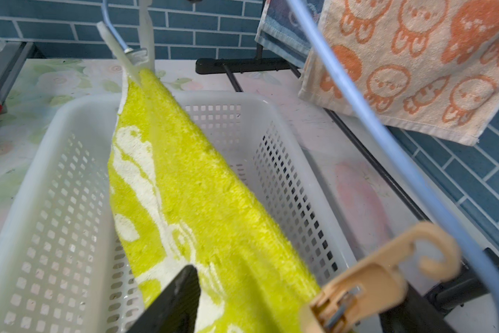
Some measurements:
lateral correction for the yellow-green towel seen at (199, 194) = left
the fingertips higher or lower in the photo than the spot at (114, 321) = higher
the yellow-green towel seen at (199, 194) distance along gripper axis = 5.7 cm
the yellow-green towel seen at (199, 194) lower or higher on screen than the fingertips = higher
